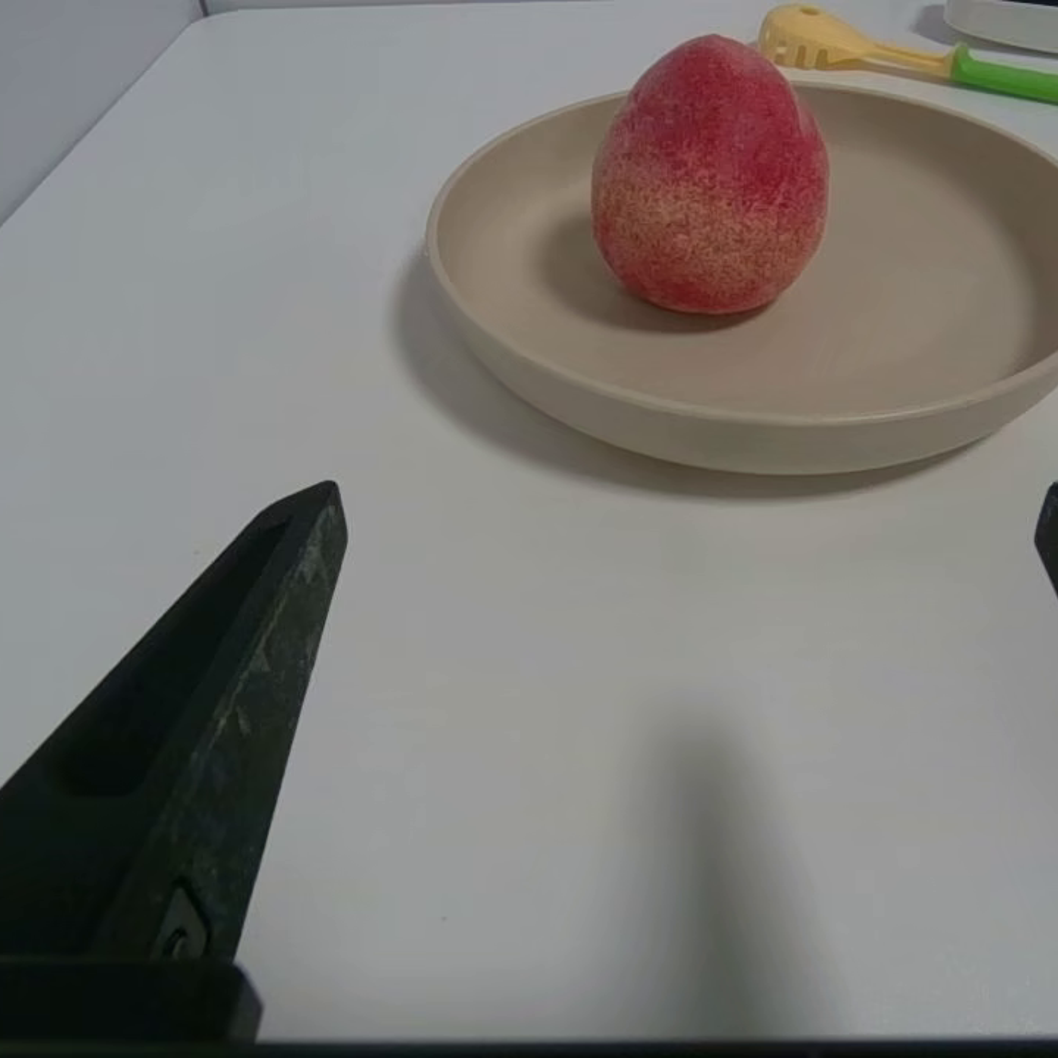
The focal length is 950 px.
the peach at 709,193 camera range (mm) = 260
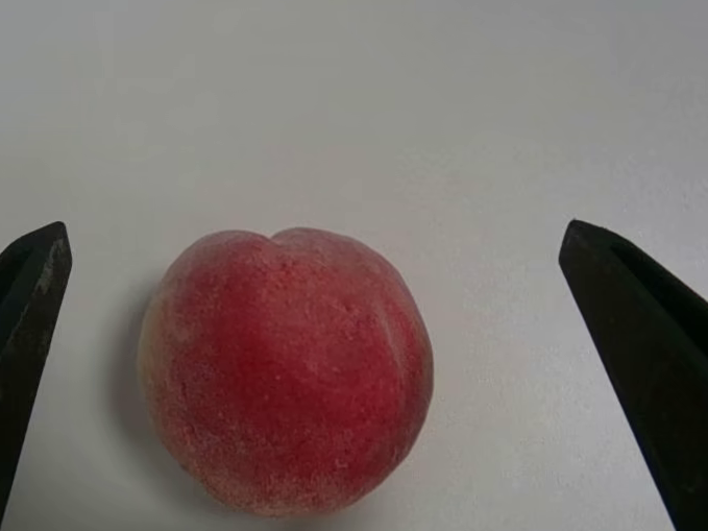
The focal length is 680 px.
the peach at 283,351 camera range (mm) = 144
